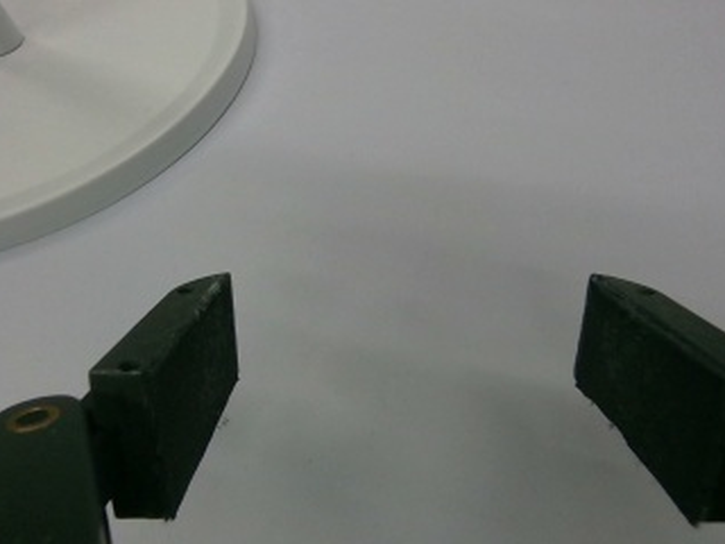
Question: So how far away from us is the spot at pixel (270, 23) in this picture, in metres?
Answer: 0.215 m or so.

Question: How much distance lies between the spot at pixel (239, 91) and the spot at pixel (472, 205), point to point, in metres?
Answer: They're about 0.102 m apart.

Question: Camera distance of the spot at pixel (472, 205), in metres?
Answer: 0.152 m or so.

Question: Depth of the spot at pixel (306, 198) from the viewer, in metres?
Answer: Around 0.157 m.

Question: Compute the depth of the spot at pixel (365, 368) in camera coordinates. Use metres.
Answer: The spot at pixel (365, 368) sits about 0.125 m away.

